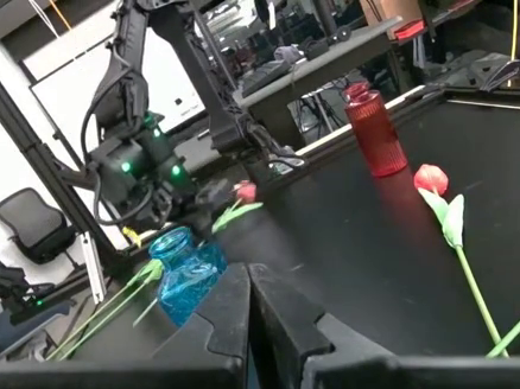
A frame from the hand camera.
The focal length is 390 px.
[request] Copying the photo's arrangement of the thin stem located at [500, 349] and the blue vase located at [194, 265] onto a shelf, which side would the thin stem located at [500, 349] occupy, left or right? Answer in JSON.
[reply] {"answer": "right"}
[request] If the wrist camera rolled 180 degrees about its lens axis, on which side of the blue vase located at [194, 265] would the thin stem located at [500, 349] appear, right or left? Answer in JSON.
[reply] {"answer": "left"}
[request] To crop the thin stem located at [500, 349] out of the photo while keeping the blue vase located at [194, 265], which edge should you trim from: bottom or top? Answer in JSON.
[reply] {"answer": "bottom"}
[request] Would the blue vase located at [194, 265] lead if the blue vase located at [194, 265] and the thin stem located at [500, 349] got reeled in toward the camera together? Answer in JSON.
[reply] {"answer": "no"}
